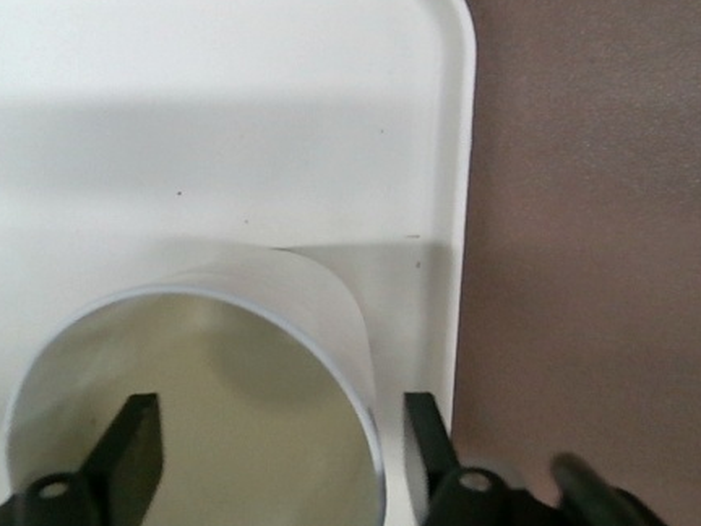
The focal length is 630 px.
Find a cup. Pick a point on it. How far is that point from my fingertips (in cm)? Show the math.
Where the fingertips would meet: at (278, 418), depth ≈ 16.4 cm
Cup: at (249, 344), depth ≈ 19.6 cm
Ahead = object depth - fingertip depth = 19.6 - 16.4 = 3.2 cm
Right of the fingertips ≈ -1.1 cm
Down from the fingertips ≈ -1.1 cm
Straight-line distance = sqrt(ahead^2 + right^2 + down^2) = sqrt(3.2^2 + (-1.1)^2 + (-1.1)^2) = 3.6 cm
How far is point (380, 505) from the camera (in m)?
0.121
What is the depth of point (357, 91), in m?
0.188
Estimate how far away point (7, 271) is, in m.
0.216
